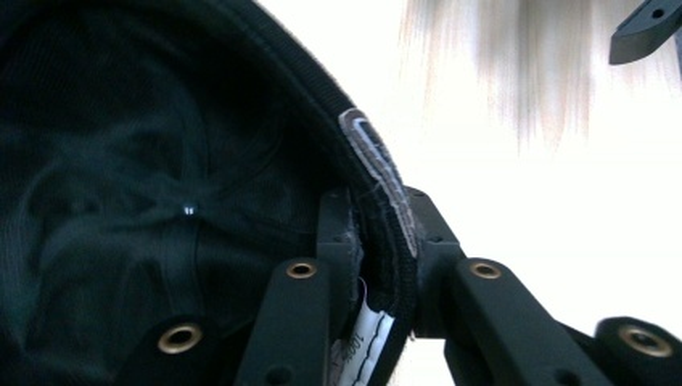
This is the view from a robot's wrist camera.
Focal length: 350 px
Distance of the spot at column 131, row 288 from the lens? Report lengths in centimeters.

approx. 15.8 cm

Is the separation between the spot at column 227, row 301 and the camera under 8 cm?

no

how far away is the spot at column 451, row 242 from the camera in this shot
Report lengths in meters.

approx. 0.078 m

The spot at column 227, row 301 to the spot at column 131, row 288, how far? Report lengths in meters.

approx. 0.048 m

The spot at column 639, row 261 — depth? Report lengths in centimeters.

approx. 16.1 cm

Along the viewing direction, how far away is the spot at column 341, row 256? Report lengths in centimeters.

approx. 7.8 cm

